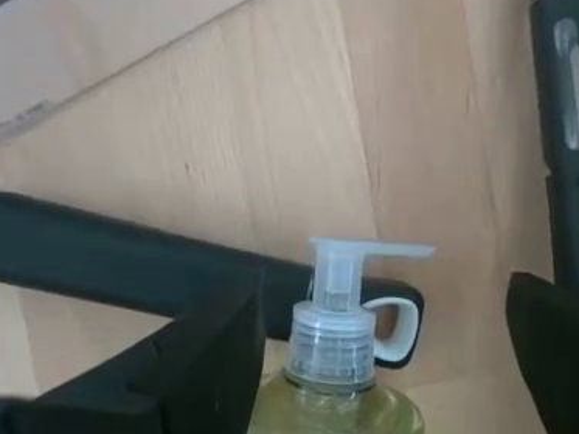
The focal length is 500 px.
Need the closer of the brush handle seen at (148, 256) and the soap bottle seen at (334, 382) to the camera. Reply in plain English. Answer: Of the two, the brush handle seen at (148, 256) and the soap bottle seen at (334, 382), the one nearest the camera is the soap bottle.
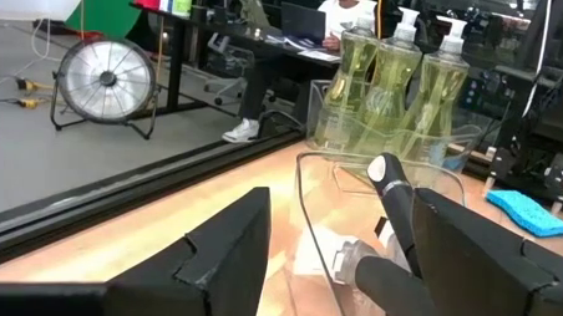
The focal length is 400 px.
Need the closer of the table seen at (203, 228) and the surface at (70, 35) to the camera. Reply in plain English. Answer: Of the two, the table seen at (203, 228) and the surface at (70, 35), the one nearest the camera is the table seen at (203, 228).
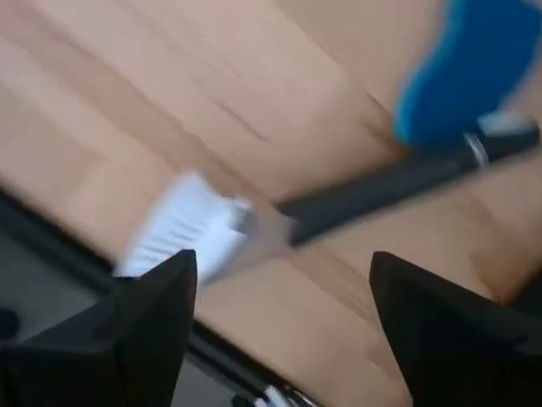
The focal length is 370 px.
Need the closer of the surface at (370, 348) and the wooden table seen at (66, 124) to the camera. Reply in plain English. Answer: Of the two, the surface at (370, 348) and the wooden table seen at (66, 124), the one nearest the camera is the wooden table seen at (66, 124).
